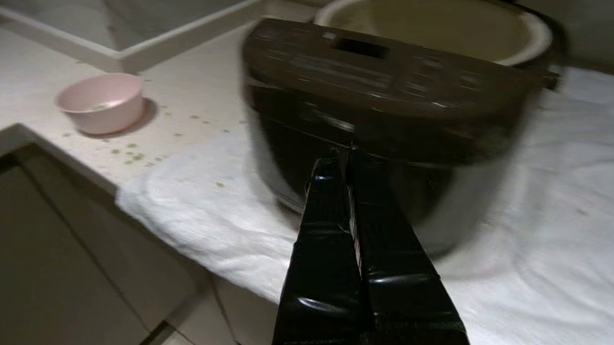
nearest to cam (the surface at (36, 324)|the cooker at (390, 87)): The cooker at (390, 87).
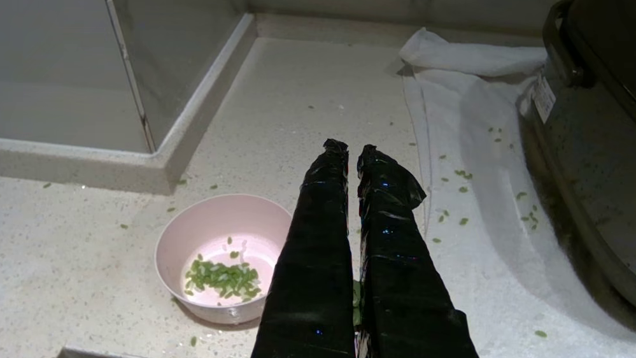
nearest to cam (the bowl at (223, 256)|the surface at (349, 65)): The bowl at (223, 256).
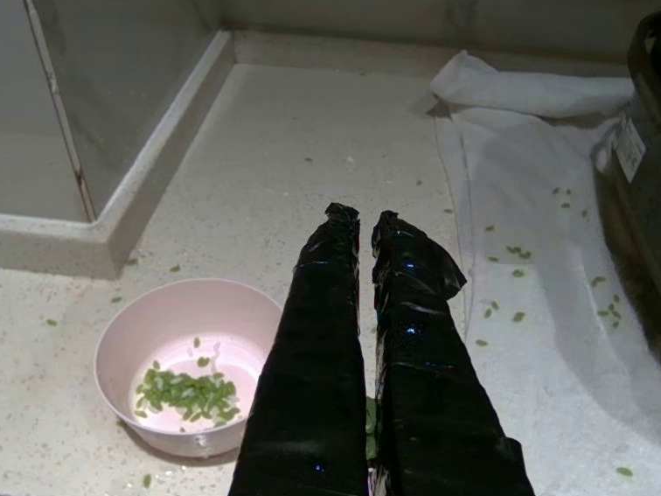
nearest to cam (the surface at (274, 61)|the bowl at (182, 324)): The bowl at (182, 324).
